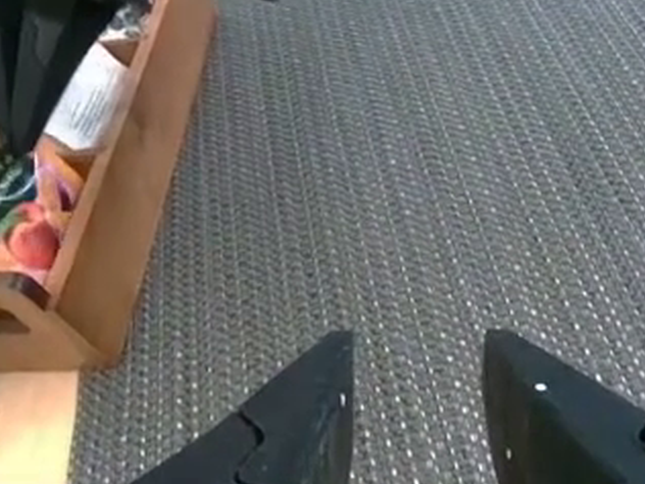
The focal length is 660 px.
From the lens, the surface at column 45, row 309 is about 25 cm away.
Of the surface at column 599, row 254 and the surface at column 196, row 31, the one nearer the lens is the surface at column 599, row 254.
The nearer to the camera, of the surface at column 521, row 284 and the surface at column 103, row 105, is the surface at column 521, row 284.
A straight line from the surface at column 143, row 391 to the surface at column 196, row 31 would be 23 cm long.
From where the picture was taken, the surface at column 143, row 391 is about 27 cm away.
From the lens, the surface at column 121, row 331 is about 29 cm away.
The straight-line distance between the surface at column 103, row 105 and the surface at column 121, row 331 is 11 cm.
The estimated distance from the surface at column 521, row 284 to the surface at column 599, row 254 is 4 cm.
